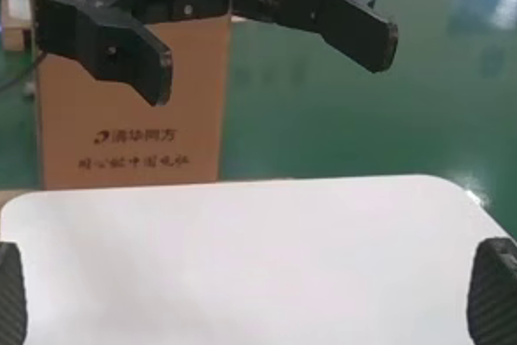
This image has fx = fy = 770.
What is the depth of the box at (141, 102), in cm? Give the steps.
Real size: about 42.8 cm
Edge pixels: (39, 107), (224, 99)
Apparent size = sqrt((224 - 39)^2 + (107 - 99)^2) = 185 px
Distance from the camera = focal length * real size / apparent size = 770 * 42.8 / 185 = 178.1 cm
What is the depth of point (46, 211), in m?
0.917
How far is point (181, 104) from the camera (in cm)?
178.6
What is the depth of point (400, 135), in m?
3.082
